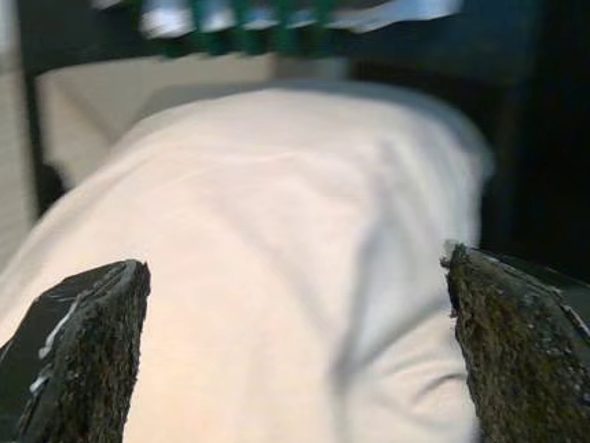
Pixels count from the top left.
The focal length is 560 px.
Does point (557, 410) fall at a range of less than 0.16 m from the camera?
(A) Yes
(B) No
A
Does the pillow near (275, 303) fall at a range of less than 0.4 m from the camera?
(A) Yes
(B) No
A
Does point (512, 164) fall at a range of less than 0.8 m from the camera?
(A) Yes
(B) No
A
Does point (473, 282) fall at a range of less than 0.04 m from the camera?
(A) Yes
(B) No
B
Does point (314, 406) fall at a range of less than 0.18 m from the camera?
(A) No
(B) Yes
A
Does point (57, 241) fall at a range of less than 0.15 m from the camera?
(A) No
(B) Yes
A
